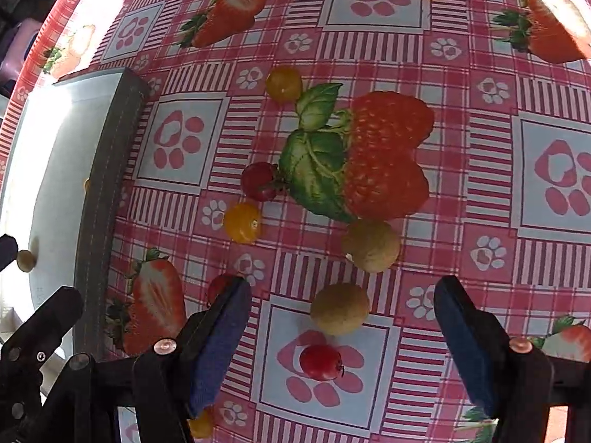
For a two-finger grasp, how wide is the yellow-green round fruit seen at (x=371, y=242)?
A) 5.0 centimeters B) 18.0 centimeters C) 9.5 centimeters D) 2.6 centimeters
D

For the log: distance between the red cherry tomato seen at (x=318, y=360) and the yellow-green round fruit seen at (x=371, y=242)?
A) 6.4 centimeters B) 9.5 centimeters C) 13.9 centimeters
A

